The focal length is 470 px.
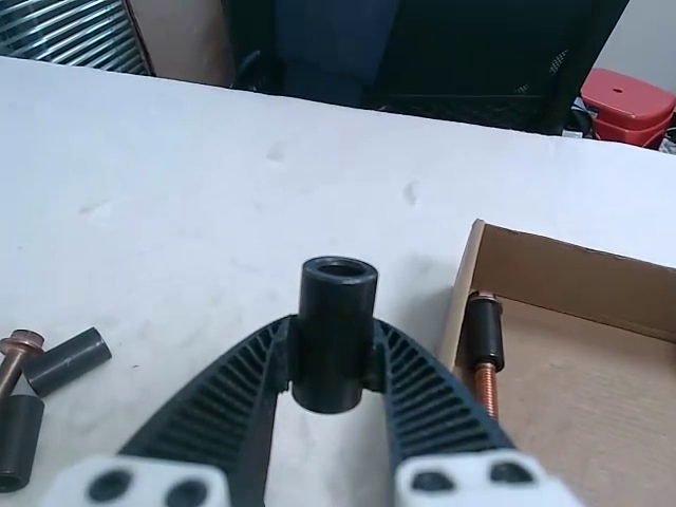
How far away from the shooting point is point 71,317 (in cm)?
26.3

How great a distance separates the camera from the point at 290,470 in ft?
0.678

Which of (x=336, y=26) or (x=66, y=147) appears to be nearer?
(x=66, y=147)

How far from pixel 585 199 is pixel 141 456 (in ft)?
1.199

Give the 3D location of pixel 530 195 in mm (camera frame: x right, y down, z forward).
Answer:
(140, -44, 365)

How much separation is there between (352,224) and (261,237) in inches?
2.47

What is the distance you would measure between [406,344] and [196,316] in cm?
17.8

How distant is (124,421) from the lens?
220 millimetres

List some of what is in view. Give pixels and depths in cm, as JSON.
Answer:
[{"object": "upright black sleeve", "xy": [336, 331], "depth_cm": 12.1}]

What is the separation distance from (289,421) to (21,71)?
0.500 metres

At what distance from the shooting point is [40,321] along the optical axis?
0.260 metres

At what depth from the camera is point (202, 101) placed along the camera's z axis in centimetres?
46.1

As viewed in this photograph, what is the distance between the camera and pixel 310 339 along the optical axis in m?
0.124

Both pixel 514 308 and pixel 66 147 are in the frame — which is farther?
pixel 66 147

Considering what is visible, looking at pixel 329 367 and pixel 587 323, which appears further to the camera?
pixel 587 323

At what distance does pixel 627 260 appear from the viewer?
0.238 meters

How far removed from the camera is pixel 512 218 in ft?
1.124

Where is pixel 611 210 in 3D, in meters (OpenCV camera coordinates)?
(0.196, -0.032, 0.356)
